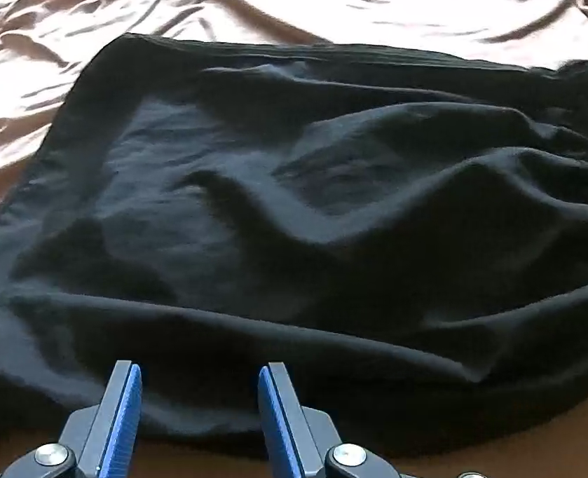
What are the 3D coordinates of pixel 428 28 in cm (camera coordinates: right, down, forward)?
(10.9, -15.9, 30.4)

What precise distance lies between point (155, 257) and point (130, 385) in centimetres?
9.4

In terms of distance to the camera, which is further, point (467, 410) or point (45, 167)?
point (45, 167)

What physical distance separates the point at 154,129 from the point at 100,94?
64 mm

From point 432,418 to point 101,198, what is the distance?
18.6 centimetres

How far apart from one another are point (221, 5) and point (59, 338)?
333 mm

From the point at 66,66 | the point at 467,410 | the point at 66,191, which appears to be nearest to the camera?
the point at 467,410

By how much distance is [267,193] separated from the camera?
7.48 inches

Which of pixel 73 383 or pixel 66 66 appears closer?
pixel 73 383

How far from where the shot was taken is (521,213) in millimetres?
160

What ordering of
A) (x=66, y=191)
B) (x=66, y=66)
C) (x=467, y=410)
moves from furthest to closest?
(x=66, y=66)
(x=66, y=191)
(x=467, y=410)

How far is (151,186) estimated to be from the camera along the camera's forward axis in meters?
0.21

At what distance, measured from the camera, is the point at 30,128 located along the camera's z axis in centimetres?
33.4

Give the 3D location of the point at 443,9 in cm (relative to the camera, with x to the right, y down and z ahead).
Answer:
(13.1, -18.7, 31.9)

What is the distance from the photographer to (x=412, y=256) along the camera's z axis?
0.549 ft

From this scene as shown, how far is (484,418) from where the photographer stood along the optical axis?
0.478ft

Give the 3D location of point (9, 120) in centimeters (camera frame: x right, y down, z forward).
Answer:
(-25.6, -11.7, 34.1)

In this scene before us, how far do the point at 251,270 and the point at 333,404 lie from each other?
0.06 meters

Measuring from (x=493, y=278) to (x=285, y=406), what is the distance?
104 mm

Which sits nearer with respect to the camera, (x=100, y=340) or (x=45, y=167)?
(x=100, y=340)

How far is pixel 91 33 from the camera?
16.39 inches

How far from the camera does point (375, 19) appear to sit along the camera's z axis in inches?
12.46

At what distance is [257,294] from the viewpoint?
0.571ft
